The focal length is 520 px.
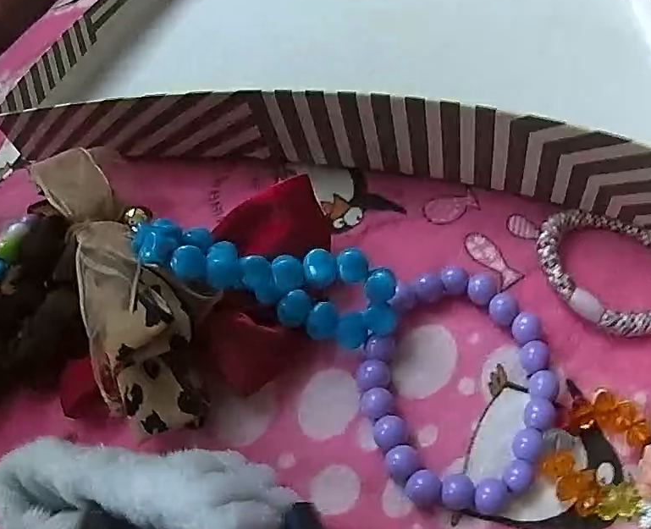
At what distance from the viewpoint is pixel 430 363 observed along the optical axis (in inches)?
5.89

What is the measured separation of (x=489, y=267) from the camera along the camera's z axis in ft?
0.542

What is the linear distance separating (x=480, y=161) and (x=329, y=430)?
0.101 m

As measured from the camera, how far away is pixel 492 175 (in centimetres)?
17.3

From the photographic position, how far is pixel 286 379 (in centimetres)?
15.3

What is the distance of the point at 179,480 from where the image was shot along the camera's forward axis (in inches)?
3.97

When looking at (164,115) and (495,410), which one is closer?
(495,410)

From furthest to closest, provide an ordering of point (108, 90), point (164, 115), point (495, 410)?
point (108, 90) → point (164, 115) → point (495, 410)

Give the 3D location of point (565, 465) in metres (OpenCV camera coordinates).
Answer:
(0.067, 0.048, 0.123)

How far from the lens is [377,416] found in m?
0.138

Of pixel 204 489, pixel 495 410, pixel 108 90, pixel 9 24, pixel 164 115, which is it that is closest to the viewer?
pixel 204 489

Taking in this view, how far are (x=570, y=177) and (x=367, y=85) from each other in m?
0.105

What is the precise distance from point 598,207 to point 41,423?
0.682ft

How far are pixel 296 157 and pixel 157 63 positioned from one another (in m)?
0.137

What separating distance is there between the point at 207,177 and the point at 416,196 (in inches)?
3.32

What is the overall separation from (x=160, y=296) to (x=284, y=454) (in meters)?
0.056

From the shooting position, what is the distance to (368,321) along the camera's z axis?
147 millimetres

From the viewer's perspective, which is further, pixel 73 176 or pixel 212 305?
pixel 73 176

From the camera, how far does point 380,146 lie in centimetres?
18.0

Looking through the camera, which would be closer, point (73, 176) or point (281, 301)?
point (281, 301)

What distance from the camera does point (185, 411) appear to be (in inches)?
5.44

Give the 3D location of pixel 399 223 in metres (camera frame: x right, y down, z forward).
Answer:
(0.026, -0.015, 0.182)

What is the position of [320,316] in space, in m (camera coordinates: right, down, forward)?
(-0.001, 0.015, 0.150)
